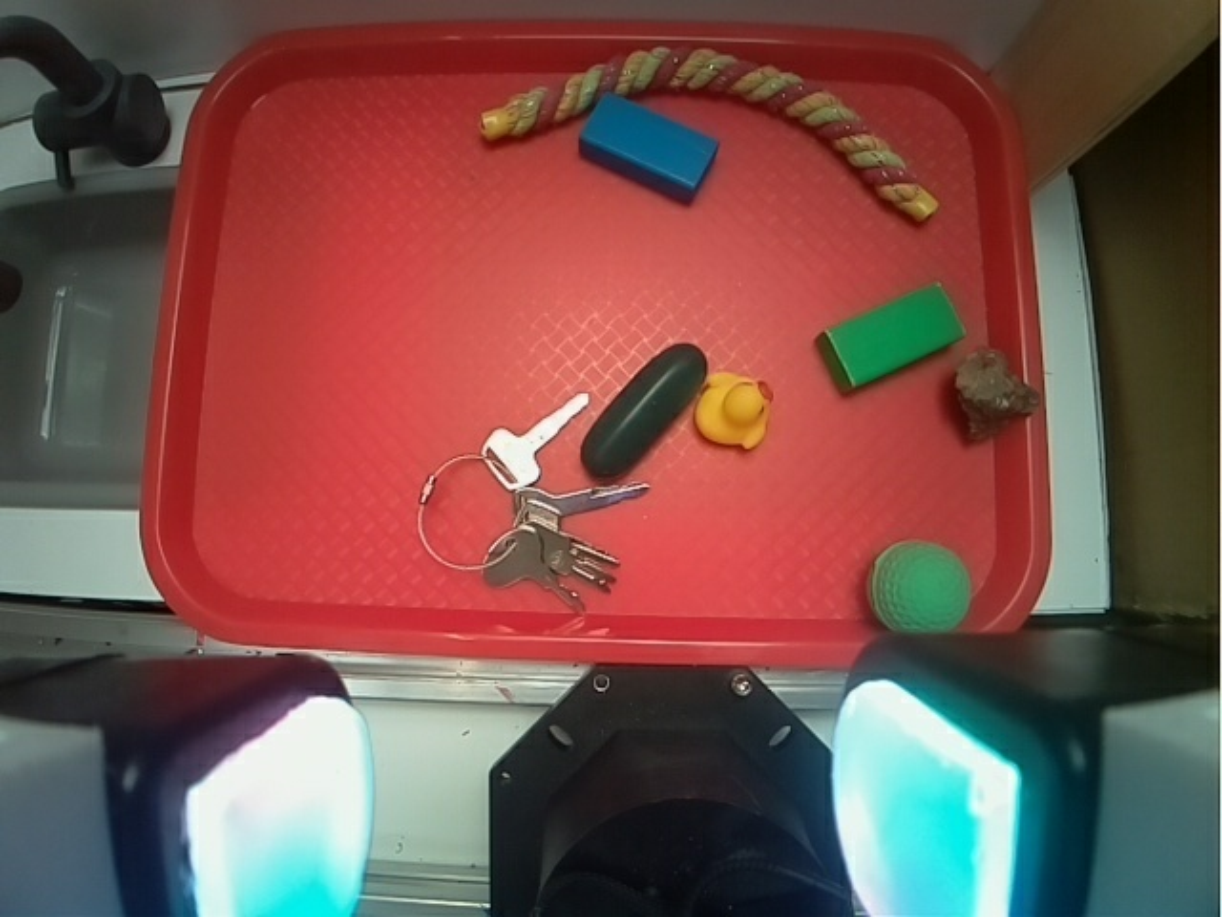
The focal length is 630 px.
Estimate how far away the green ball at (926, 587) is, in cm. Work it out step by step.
Physical size ≈ 4.1 cm
Edge pixels: (869, 587), (970, 587)
Size in pixels = 970 - 869 = 101 px
Distance from the camera = focal length * physical size / size in pixels = 630 * 4.1 / 101 = 25.6 cm
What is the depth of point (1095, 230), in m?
0.288
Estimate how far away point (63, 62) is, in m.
0.248
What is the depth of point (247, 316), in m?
0.300
